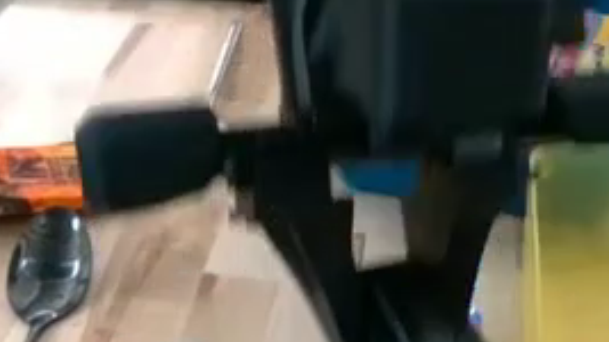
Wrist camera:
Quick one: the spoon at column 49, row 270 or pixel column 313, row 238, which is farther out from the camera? the spoon at column 49, row 270
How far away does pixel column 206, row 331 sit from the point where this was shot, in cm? 38.3 centimetres
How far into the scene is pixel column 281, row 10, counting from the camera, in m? 0.239 metres
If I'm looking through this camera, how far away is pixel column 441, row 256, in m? 0.246 metres
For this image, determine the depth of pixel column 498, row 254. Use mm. 423 millimetres
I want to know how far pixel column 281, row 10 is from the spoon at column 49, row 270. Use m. 0.223 metres
